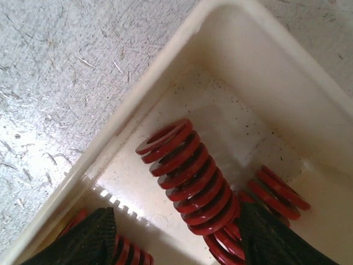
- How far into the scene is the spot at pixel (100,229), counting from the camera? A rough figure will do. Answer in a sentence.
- From where the picture was taken, the spot at pixel (100,229) is about 8 centimeters away.
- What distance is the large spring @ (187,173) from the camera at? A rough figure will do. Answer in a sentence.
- The large spring @ (187,173) is at a depth of 10 centimeters.
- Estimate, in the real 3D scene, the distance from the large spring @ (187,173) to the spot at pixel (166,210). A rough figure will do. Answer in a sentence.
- The spot at pixel (166,210) lies at a distance from the large spring @ (187,173) of about 4 centimeters.
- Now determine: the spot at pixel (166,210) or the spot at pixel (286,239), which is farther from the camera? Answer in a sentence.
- For the spot at pixel (166,210) versus the spot at pixel (286,239), the deeper object is the spot at pixel (166,210).
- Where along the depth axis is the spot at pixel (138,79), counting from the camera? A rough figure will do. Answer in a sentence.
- From the lens, the spot at pixel (138,79) is about 12 centimeters away.
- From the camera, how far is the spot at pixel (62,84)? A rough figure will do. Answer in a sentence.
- The range from the camera to the spot at pixel (62,84) is 12 centimeters.
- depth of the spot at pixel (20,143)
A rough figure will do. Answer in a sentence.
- The distance from the camera to the spot at pixel (20,143) comes out to 12 centimeters.
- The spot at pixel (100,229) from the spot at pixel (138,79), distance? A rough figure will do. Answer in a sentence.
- A string stretched from the spot at pixel (100,229) to the spot at pixel (138,79) would measure 7 centimeters.
